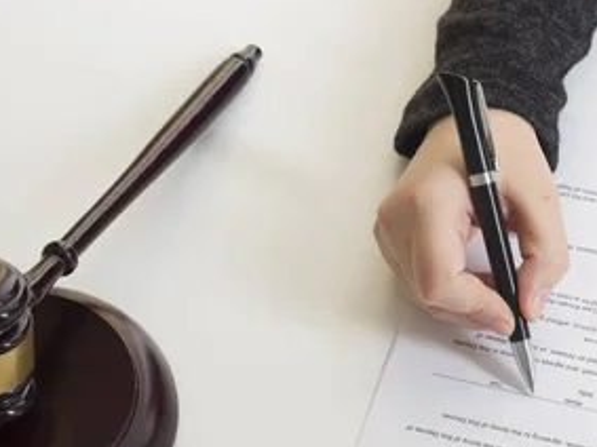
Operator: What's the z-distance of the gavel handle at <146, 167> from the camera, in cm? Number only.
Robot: 89.1
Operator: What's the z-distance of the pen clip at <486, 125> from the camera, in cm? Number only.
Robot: 84.4
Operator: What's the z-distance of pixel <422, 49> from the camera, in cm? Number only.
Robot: 98.0
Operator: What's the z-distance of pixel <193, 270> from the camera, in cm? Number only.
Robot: 90.2
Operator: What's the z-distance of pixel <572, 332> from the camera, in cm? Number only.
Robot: 89.4
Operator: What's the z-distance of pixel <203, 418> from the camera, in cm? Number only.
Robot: 86.7
